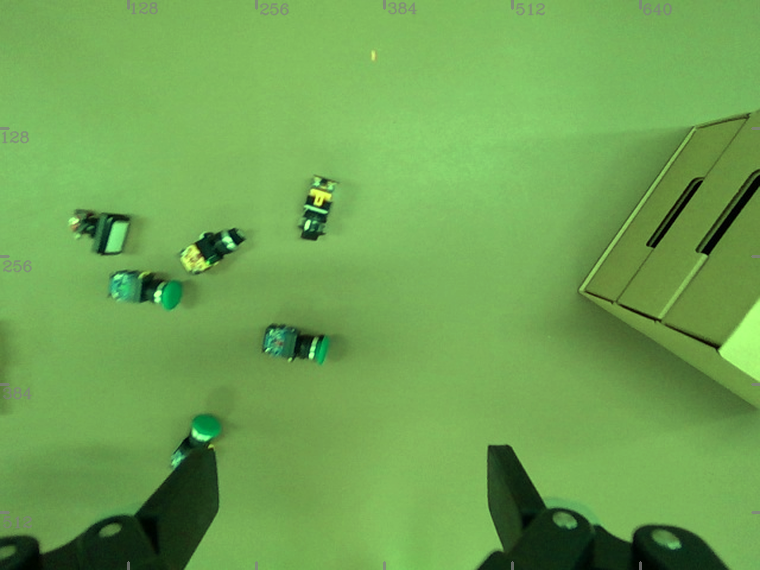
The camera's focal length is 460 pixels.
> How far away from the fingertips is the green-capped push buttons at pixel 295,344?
41.9 cm.
